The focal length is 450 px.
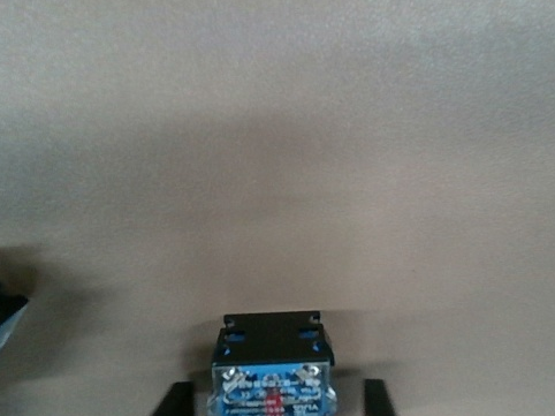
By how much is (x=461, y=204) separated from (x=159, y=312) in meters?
0.10

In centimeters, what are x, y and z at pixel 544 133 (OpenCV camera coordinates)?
(8.0, -2.3, 13.0)

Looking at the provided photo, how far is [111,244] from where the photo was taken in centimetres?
14.0

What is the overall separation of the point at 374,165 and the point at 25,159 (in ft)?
0.33

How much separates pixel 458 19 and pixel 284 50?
48mm

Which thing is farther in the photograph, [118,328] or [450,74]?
[118,328]

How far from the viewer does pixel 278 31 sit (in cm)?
12.3

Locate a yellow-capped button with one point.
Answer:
(272,394)

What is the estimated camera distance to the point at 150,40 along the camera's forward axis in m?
0.12

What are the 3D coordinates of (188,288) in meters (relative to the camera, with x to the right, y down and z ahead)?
(-0.029, 0.026, 0.144)

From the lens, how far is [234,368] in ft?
0.41

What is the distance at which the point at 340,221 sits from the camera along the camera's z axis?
0.14m

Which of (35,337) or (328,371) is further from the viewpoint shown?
(35,337)

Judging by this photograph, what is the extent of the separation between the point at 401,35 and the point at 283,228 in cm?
6.5

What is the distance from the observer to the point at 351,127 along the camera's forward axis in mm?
130

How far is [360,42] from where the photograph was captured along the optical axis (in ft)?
0.40

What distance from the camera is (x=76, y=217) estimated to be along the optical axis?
0.450 feet
